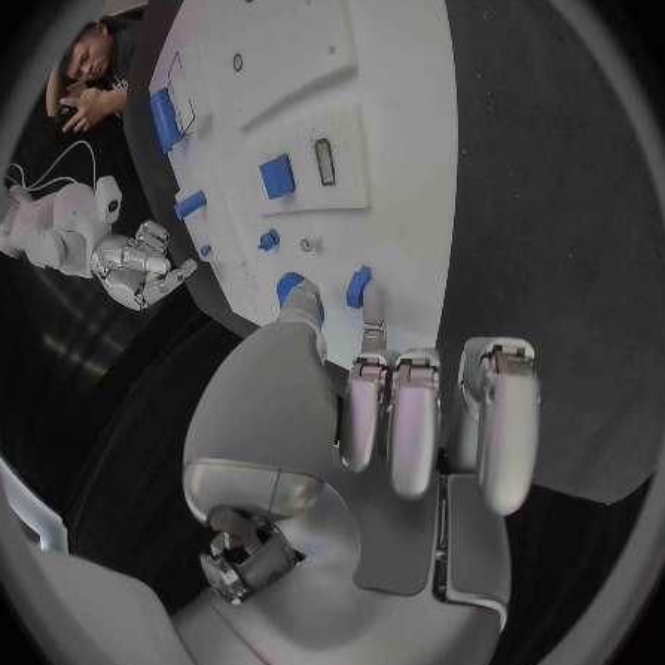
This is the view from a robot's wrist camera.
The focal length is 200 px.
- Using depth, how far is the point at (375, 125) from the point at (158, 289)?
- Approximately 307 mm
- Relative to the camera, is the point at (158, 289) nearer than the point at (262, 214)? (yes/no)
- No
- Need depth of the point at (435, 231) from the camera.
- Approximately 105 mm
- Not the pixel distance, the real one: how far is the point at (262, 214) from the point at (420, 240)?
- Approximately 143 mm
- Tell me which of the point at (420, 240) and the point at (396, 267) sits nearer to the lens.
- The point at (420, 240)
